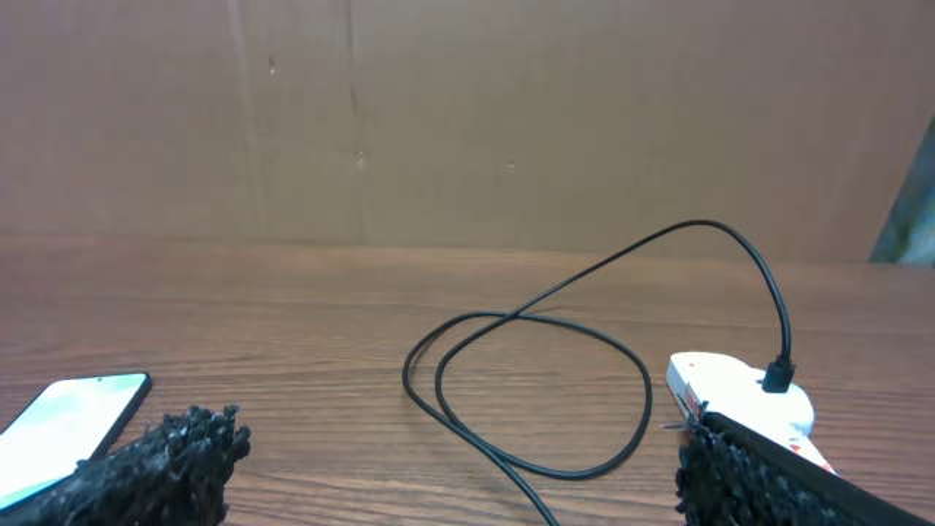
* **viewer distance to the phone at (x=66, y=428):** 325 millimeters
* **the phone at (x=66, y=428) side relative to gripper (left/right):** Left
